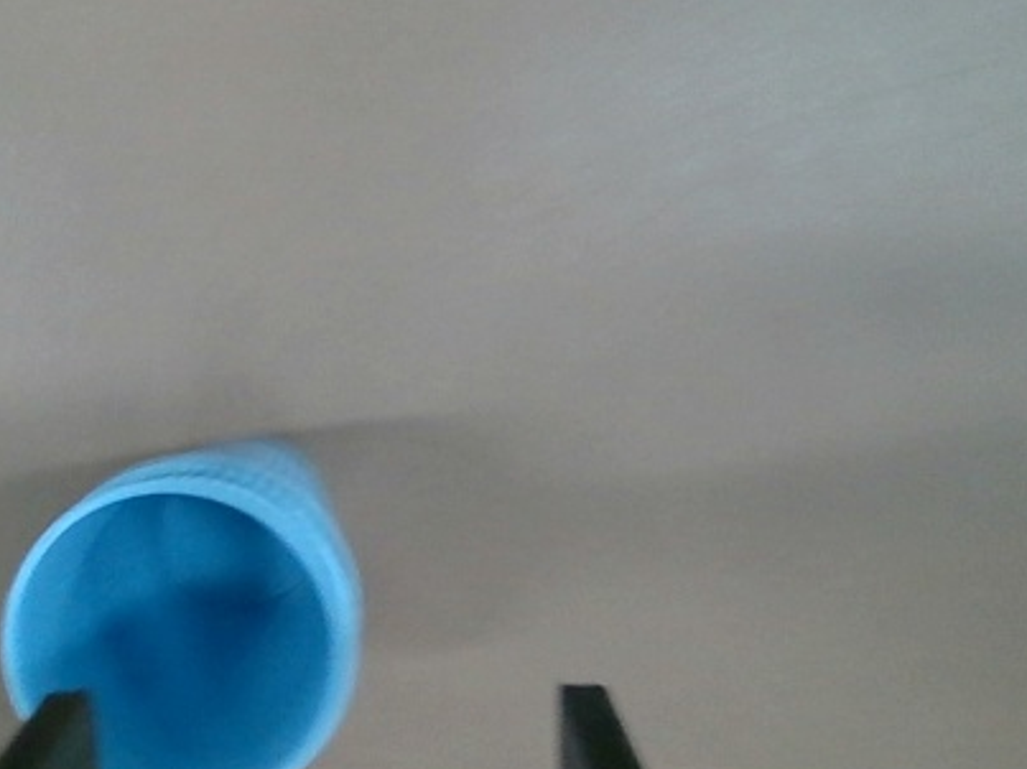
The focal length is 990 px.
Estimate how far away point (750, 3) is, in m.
0.343
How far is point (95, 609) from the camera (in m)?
0.300
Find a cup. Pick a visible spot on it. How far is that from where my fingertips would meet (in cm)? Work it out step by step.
Where the fingertips would meet: at (328, 721), depth ≈ 16.4 cm
Cup: at (192, 594), depth ≈ 34.1 cm
Forward = object depth - fingertip depth = 34.1 - 16.4 = 17.7 cm
Right of the fingertips ≈ -5.9 cm
Down from the fingertips ≈ 2.0 cm
Distance = √(forward² + right² + down²) = √(17.7² + (-5.9)² + 2.0²) = 18.8 cm
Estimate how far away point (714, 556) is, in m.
0.367
